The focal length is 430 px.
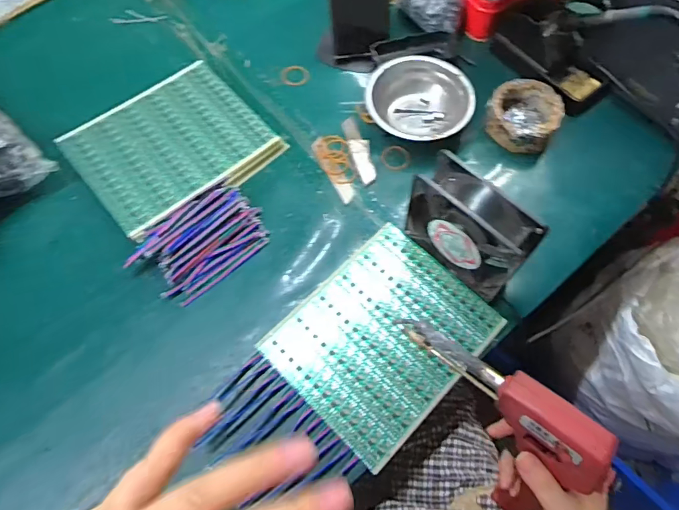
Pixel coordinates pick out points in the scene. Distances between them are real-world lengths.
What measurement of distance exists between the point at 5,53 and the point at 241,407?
59.5cm

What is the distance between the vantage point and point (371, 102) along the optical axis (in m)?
0.510

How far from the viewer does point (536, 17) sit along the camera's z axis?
1.785 feet

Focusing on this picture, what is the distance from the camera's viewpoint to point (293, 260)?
47.8 cm

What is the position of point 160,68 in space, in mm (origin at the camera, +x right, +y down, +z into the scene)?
(-238, -251, 606)

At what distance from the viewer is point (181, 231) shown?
46.5cm

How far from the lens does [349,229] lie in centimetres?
48.5

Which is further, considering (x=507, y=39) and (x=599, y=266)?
(x=599, y=266)

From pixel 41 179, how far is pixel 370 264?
1.261ft

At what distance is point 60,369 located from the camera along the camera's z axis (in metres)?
0.438

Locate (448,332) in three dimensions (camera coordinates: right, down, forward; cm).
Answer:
(11.0, 7.8, 43.0)

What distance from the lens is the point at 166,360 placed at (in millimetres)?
436

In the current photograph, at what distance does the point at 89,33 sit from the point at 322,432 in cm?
61.7

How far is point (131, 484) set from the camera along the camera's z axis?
7.33 inches

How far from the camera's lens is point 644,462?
37.75 inches

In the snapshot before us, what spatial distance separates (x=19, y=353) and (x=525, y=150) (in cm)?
58.3

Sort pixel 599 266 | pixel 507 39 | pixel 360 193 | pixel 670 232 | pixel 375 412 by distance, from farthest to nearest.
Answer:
pixel 599 266 > pixel 670 232 > pixel 507 39 > pixel 360 193 > pixel 375 412

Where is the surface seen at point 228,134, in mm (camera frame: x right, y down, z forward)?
(-128, -142, 524)

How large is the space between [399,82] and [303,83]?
13.7 cm

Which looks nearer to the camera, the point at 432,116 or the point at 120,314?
the point at 120,314

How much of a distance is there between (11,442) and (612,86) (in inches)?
29.76

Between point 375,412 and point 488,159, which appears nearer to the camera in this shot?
point 375,412

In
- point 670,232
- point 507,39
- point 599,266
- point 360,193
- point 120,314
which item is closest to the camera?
point 120,314
